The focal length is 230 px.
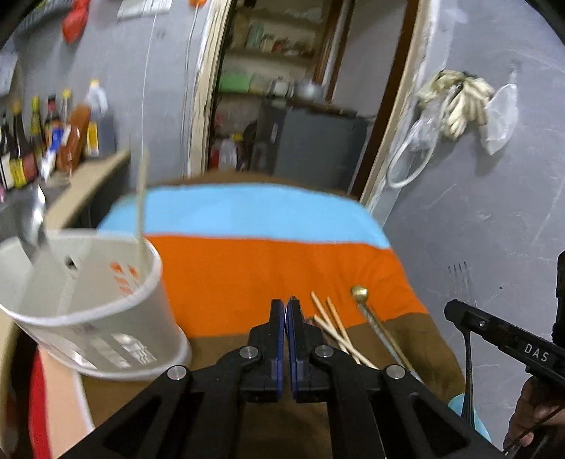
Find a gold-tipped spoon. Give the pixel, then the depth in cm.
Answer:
(360, 294), 30.2 cm

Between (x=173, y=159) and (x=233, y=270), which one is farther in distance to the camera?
(x=173, y=159)

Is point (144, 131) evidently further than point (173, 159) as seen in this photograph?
No

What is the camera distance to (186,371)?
0.061 metres

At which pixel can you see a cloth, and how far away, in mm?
(269,271), 299 mm

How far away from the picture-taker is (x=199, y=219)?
0.344 meters

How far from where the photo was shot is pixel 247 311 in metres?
0.245

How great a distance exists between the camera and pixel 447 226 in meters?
0.676

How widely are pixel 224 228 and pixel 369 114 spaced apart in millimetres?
1200

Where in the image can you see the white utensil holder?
(82, 297)

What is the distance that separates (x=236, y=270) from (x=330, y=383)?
23.7 cm

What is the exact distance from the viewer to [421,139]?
646 mm

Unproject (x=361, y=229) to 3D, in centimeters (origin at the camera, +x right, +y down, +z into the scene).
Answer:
(15.6, -0.1, 44.0)

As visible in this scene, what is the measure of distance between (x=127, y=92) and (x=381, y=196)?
1026mm

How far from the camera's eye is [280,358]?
0.242 feet

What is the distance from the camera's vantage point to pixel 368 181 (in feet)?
3.098

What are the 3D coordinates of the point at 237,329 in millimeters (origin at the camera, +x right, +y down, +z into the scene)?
(-48, 105, 225)

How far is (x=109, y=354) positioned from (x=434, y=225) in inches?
36.98

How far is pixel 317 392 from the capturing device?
0.060 meters
